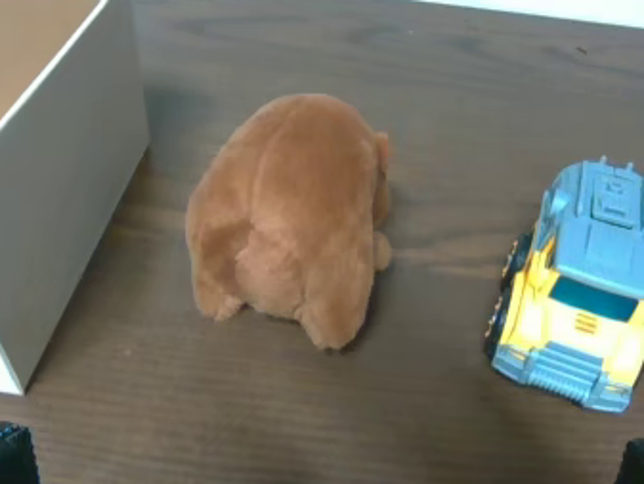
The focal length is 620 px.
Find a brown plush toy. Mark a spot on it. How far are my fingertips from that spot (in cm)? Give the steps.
Where the fingertips would meet: pixel (319, 481), depth ≈ 9.5 cm
Brown plush toy: pixel (291, 198), depth ≈ 24.3 cm
Ahead = object depth - fingertip depth = 24.3 - 9.5 = 14.8 cm
Right of the fingertips ≈ -1.1 cm
Down from the fingertips ≈ -5.7 cm
Distance = √(ahead² + right² + down²) = √(14.8² + (-1.1)² + (-5.7)²) = 15.9 cm
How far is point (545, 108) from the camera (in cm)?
45.1
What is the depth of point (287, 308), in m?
0.266
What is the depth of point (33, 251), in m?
0.243
